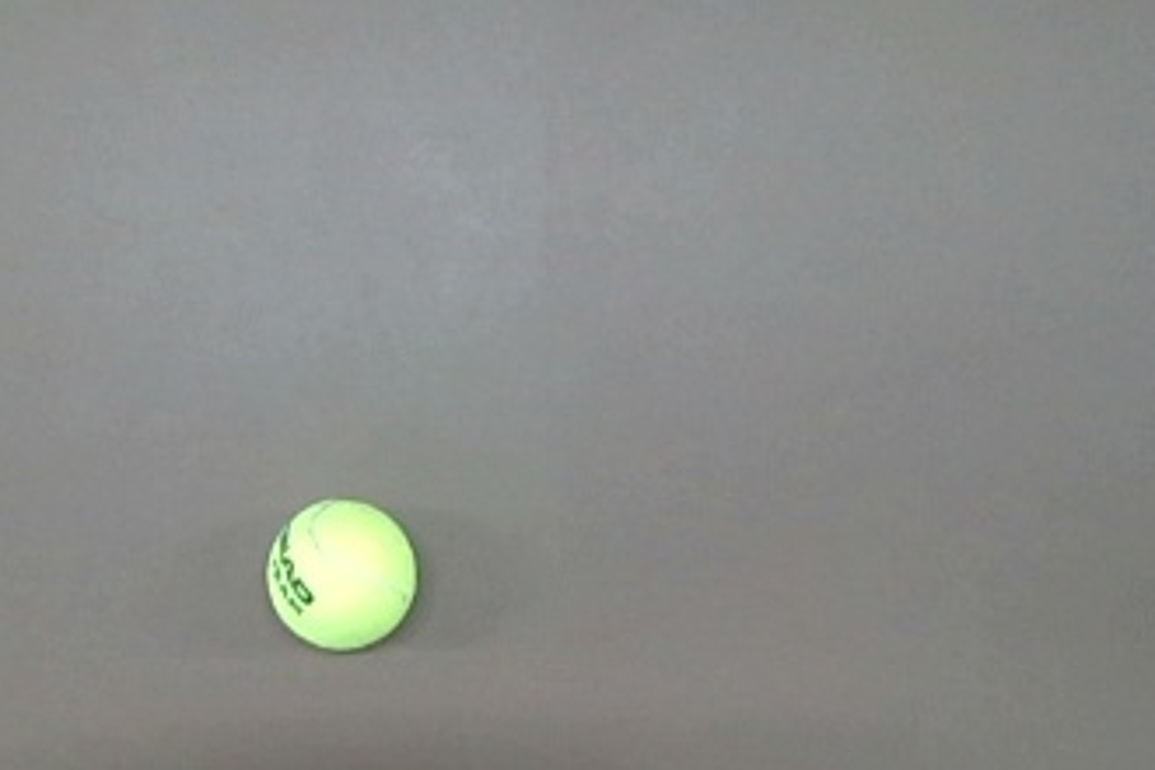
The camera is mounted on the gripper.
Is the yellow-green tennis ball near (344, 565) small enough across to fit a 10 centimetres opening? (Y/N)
Y
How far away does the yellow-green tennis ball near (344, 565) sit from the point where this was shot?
58.4 centimetres
